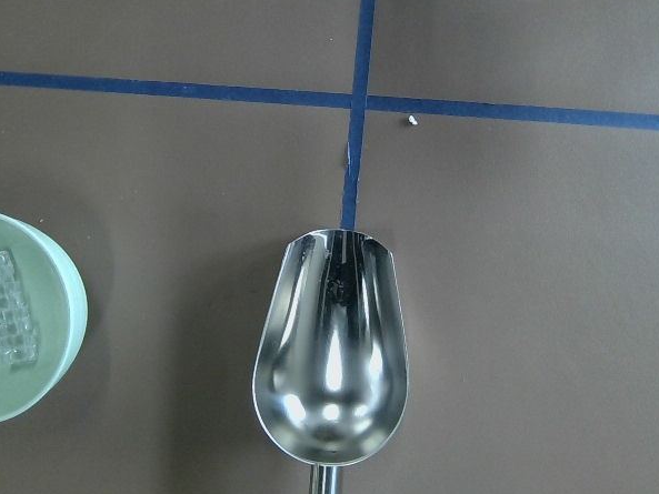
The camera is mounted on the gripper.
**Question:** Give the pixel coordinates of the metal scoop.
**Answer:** (x=331, y=350)

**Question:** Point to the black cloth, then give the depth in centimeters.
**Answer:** I'd need a view that shows the black cloth, and this one doesn't.

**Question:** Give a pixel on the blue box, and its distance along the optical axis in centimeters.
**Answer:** I don't see the blue box anywhere in the frame.

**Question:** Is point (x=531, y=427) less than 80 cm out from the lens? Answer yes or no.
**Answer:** Yes.

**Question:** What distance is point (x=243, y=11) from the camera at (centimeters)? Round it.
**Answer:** 36 cm.

